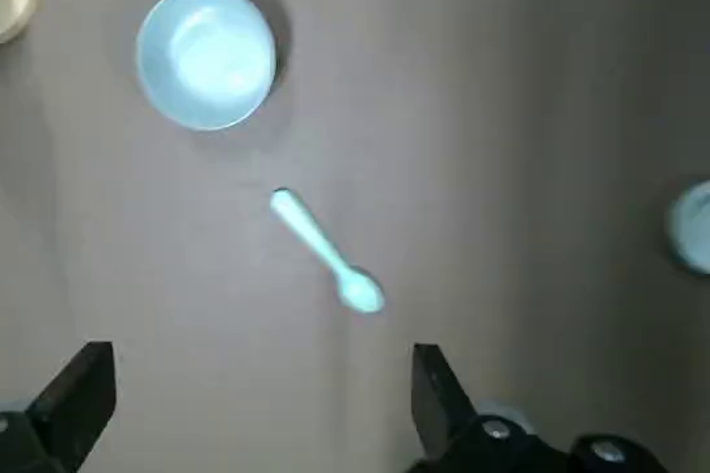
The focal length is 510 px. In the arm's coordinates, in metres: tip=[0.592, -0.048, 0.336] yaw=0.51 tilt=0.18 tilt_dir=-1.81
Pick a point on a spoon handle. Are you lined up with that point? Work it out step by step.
Spoon handle: pixel (286, 205)
Going straight down, the gripper lands at: (336, 147)
Offset right in the image ~ -0.048 m
Offset up in the image ~ -0.058 m
Image right, in the arm's axes = (cos(yaw), sin(yaw)) = (cos(0.51), sin(0.51)) = (0.873, 0.488)
Image up, in the arm's axes = (-sin(yaw), cos(yaw)) = (-0.488, 0.873)
Move = offset right * image right + offset up * image up = -0.048 * (0.873, 0.488) + (-0.058) * (-0.488, 0.873) = (-0.014, -0.074) m
Target = tip + move = (0.592, -0.048) + (-0.014, -0.074) = (0.578, -0.122) m
Length of the move = sqrt((-0.014)**2 + (-0.074)**2) = 0.075 m
Lined up (within 0.02 m)? 0.075 >= 0.02, so no
